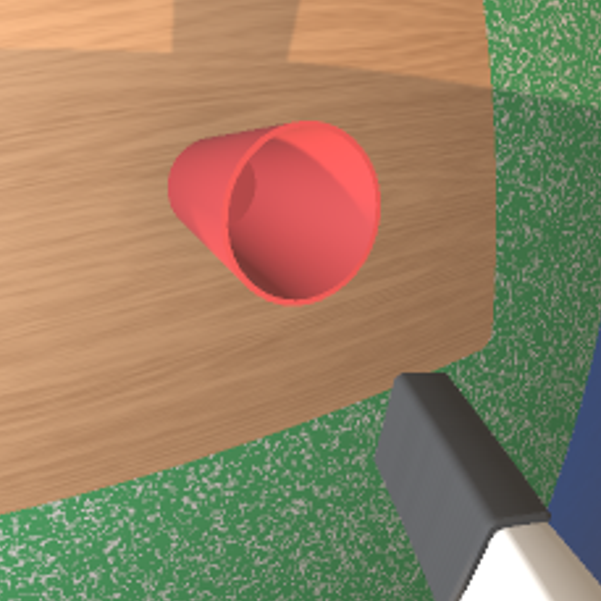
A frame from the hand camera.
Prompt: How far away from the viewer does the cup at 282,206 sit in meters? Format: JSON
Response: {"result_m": 0.360}

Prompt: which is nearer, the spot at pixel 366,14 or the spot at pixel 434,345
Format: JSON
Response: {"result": "spot at pixel 366,14"}

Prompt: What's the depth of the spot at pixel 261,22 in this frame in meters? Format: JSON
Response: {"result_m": 0.356}

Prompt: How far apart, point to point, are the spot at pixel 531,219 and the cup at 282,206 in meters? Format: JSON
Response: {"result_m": 0.296}

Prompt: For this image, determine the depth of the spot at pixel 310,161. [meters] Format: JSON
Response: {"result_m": 0.324}

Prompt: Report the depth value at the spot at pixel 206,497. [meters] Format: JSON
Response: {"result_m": 0.443}

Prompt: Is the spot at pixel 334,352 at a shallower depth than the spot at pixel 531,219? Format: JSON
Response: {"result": true}

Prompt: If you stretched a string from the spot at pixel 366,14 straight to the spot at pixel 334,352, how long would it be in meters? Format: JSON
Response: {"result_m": 0.248}

